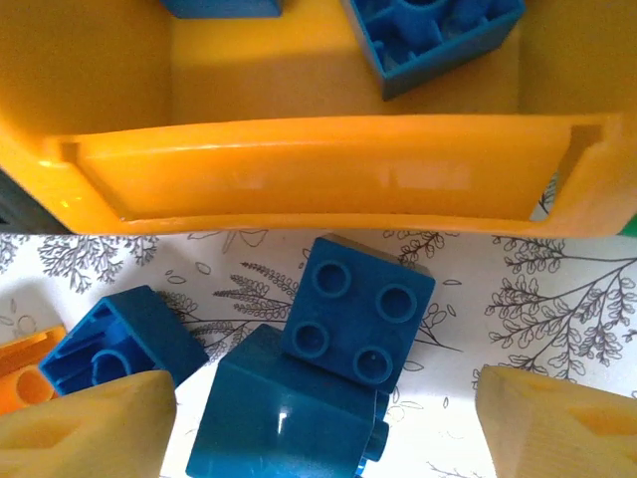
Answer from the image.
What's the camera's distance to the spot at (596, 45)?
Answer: About 65 mm from the camera.
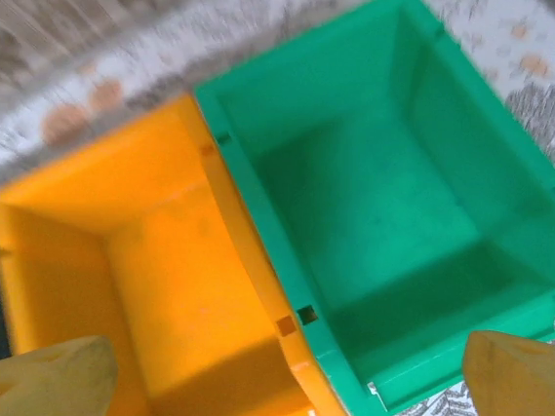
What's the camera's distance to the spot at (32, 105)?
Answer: About 313 mm from the camera.
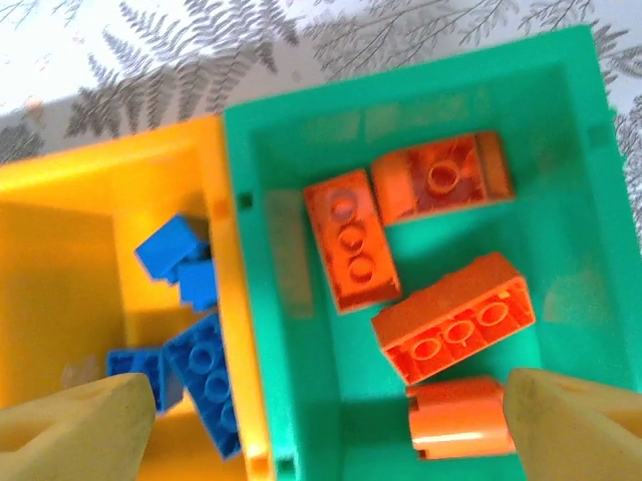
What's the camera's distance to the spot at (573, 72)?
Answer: About 116 mm from the camera.
